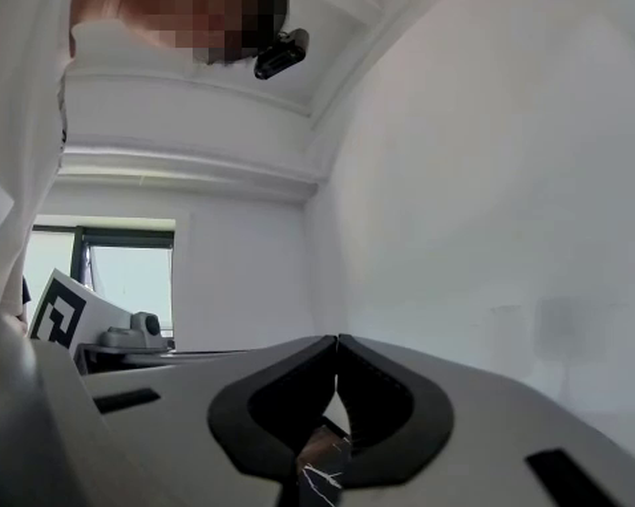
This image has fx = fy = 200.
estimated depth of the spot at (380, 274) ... 1.00 metres
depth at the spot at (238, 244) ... 1.51 metres
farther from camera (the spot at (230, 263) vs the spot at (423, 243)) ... the spot at (230, 263)
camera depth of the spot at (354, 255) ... 1.20 metres
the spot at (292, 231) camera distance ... 1.74 metres
